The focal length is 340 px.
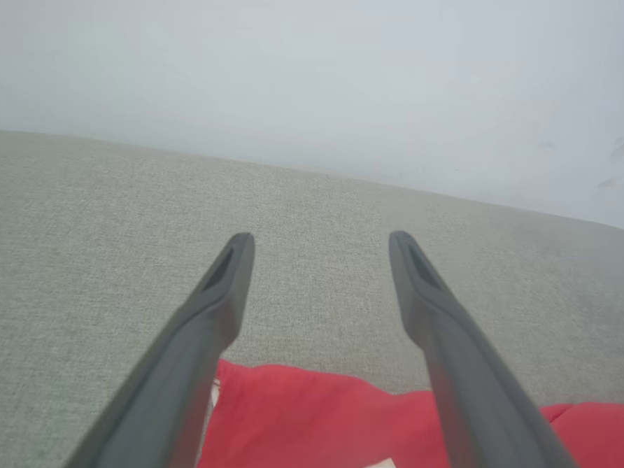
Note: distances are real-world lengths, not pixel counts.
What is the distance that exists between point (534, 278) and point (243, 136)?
0.480 meters

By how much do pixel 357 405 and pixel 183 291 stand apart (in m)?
0.146

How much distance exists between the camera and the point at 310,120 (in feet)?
1.893

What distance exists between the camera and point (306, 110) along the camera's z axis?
0.565m

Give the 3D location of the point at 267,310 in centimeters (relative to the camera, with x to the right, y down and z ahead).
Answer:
(-3.3, 5.6, 26.1)

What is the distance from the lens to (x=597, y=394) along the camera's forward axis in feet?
0.855

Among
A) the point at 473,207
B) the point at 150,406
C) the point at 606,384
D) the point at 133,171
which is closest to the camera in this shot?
the point at 150,406

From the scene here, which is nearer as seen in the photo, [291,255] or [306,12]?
[291,255]

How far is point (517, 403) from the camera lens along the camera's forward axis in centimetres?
5.6

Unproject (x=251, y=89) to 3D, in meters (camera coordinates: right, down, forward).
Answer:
(-0.096, -0.231, 0.539)

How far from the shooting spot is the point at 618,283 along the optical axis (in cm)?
39.4

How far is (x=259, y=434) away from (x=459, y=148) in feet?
1.969

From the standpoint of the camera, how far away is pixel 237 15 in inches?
18.66

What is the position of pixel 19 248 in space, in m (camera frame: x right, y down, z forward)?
(-0.216, 0.011, 0.262)

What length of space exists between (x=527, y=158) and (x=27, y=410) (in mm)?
778

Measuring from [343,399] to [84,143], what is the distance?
1.363ft

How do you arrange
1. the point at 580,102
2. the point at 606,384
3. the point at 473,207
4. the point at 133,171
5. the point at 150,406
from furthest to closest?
the point at 580,102
the point at 473,207
the point at 133,171
the point at 606,384
the point at 150,406

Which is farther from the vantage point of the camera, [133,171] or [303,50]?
[303,50]

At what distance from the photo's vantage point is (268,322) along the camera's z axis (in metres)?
0.254

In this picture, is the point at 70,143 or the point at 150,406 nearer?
the point at 150,406

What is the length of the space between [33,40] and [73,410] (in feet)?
1.776

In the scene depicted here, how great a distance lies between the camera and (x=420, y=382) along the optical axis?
240 millimetres

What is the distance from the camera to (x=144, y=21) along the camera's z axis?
1.553 feet
